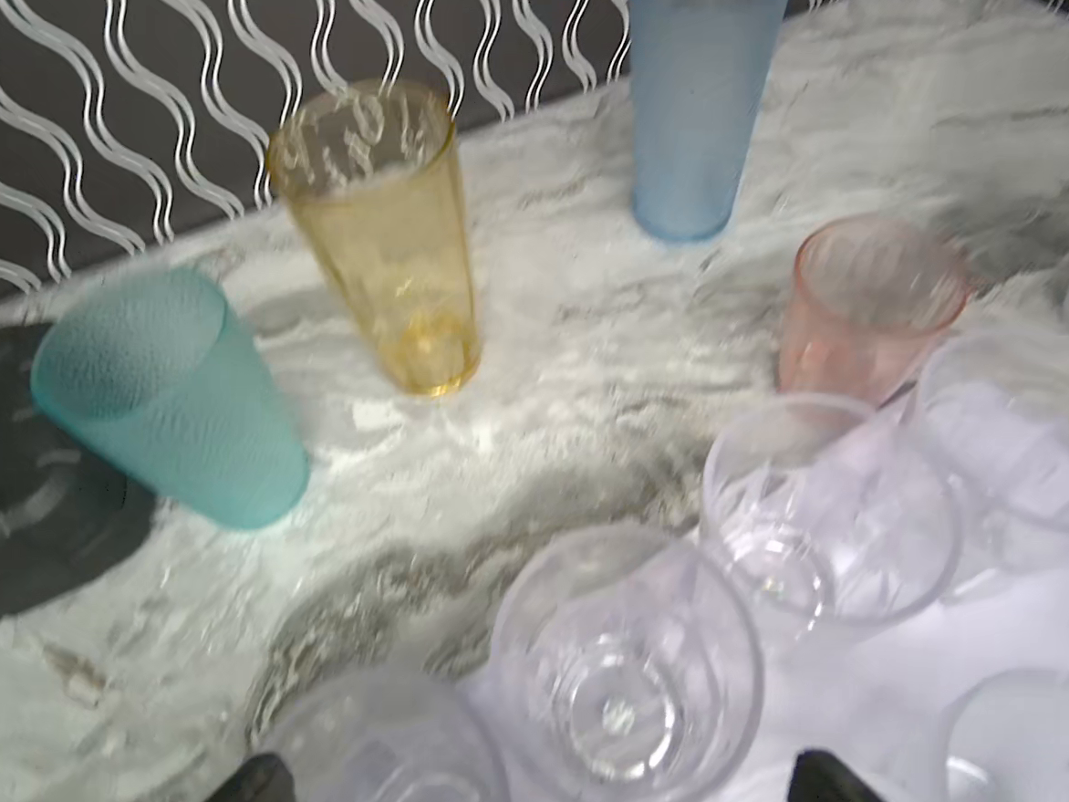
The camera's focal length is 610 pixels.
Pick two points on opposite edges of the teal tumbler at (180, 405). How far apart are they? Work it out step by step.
Real size ≈ 7.5 cm
Edge pixels: (130, 474), (241, 323)
Apparent size = √((241 - 130)² + (474 - 323)²) = 187 px
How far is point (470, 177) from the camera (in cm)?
47.7
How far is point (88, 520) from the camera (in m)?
0.289
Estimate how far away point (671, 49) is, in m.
0.312
